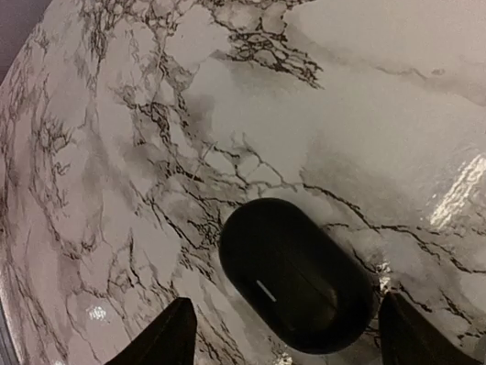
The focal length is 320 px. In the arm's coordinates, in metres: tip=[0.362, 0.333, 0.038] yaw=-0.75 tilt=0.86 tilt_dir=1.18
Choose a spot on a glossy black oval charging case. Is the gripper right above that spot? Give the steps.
Glossy black oval charging case: at (298, 277)
Spot straight below the gripper: (290, 313)
Offset right in the picture ≈ 0.003 m
Offset up in the picture ≈ 0.013 m
Picture right, in the arm's axes = (cos(yaw), sin(yaw)) = (cos(-0.75), sin(-0.75)) = (0.732, -0.682)
Picture up, in the arm's axes = (-sin(yaw), cos(yaw)) = (0.682, 0.732)
Move = offset right · picture right + offset up · picture up = 0.003 · (0.732, -0.682) + 0.013 · (0.682, 0.732) = (0.011, 0.007) m
Goal = tip + move = (0.362, 0.333) + (0.011, 0.007) = (0.373, 0.340) m
Length of the move = √(0.011² + 0.007²) = 0.013 m
Lined up (within 0.02 m)? 0.013 < 0.02, so yes
